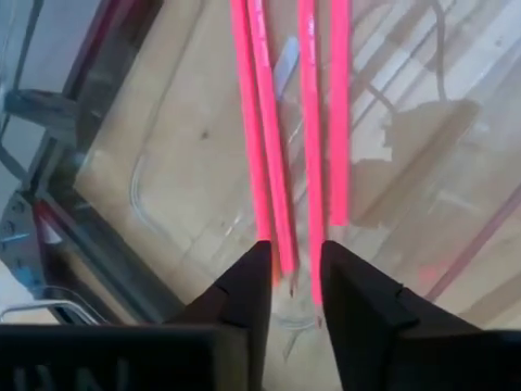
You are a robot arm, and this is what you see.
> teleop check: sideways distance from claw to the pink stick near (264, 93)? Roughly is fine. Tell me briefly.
1cm left, approximately.
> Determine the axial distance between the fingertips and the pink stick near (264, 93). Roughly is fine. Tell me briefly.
Close to 9cm.
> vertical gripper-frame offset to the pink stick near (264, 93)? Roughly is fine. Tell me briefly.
Just 4cm up.
